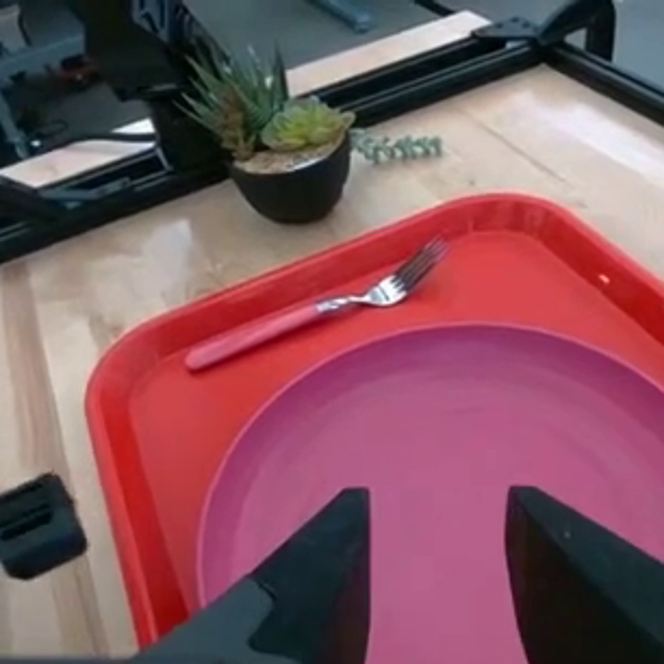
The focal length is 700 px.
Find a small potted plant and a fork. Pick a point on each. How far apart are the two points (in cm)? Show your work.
Small potted plant: pixel (285, 137), depth ≈ 52.6 cm
Fork: pixel (400, 283), depth ≈ 48.5 cm
Offset across the image ≈ 14.3 cm
Depth offset = 52.6 - 48.5 = 4.1 cm
Distance = √(offset across the image² + depth offset²) = √(14.3² + 4.1²) = 14.9 cm
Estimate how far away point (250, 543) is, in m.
0.346
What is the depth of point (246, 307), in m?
0.489
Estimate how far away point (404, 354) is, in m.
0.406
